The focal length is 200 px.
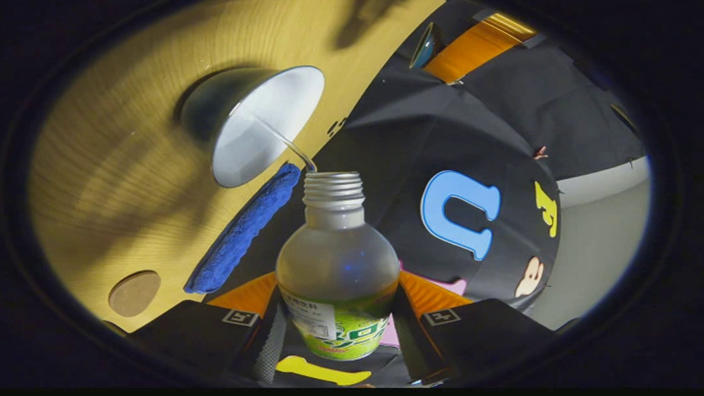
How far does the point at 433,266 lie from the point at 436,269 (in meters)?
0.016

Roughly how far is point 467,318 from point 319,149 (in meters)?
0.567

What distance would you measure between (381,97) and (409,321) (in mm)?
700

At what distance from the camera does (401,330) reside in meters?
0.083

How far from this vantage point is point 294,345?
32.6 cm

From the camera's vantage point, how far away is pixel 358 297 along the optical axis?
0.082 metres

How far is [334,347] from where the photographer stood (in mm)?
92

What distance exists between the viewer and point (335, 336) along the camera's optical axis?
0.087 m

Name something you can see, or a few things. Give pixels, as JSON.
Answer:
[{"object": "tilted water bottle", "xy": [337, 266]}]

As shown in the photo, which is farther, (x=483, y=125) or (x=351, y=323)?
(x=483, y=125)

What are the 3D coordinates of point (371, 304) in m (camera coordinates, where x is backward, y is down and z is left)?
(-0.086, 0.061, -0.011)

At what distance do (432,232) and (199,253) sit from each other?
0.530m

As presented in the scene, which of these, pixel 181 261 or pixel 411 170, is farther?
pixel 411 170

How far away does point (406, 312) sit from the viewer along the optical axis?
0.085 m

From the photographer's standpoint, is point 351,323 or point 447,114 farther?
point 447,114

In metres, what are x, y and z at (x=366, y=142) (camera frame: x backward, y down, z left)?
(-0.613, -0.201, -0.047)

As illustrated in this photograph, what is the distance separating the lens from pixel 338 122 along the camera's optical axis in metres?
0.536

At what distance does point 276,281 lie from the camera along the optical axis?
0.110 meters
